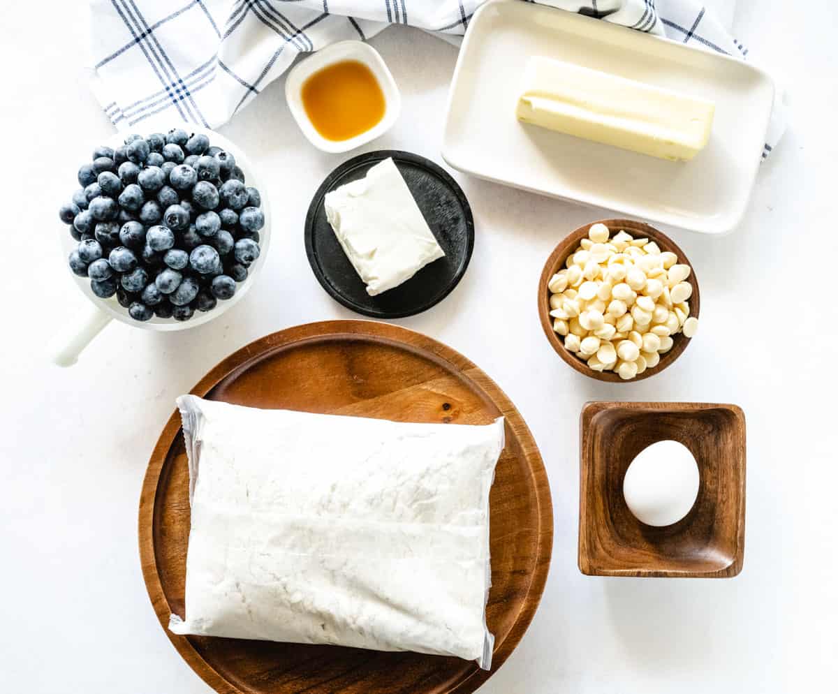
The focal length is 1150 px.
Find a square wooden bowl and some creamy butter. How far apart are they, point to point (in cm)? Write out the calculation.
Square wooden bowl: pixel (691, 533), depth ≈ 73.6 cm
Creamy butter: pixel (613, 111), depth ≈ 75.0 cm
Difference across the image ≈ 27.7 cm
Depth difference = 75.0 − 73.6 = 1.4 cm
Distance = √(difference across the image² + depth difference²) = √(27.7² + 1.4²) = 27.7 cm
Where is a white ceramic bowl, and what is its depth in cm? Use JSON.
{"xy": [155, 322], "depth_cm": 71.6}
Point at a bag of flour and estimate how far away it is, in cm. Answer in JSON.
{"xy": [338, 529], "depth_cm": 67.2}
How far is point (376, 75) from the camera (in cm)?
77.9
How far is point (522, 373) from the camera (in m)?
0.786
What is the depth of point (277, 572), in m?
0.674
